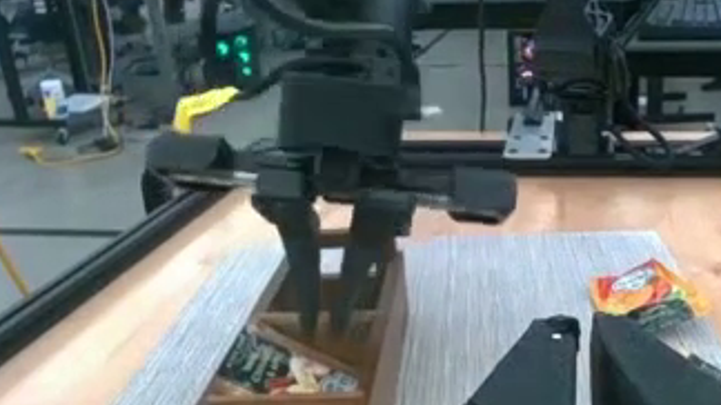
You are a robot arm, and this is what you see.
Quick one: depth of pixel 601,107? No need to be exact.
73 cm
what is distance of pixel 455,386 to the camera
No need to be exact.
41 cm
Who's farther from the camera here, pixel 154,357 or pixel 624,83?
pixel 624,83
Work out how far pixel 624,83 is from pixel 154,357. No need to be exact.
53 cm
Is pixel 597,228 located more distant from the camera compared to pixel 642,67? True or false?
false
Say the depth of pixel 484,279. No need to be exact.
53 cm
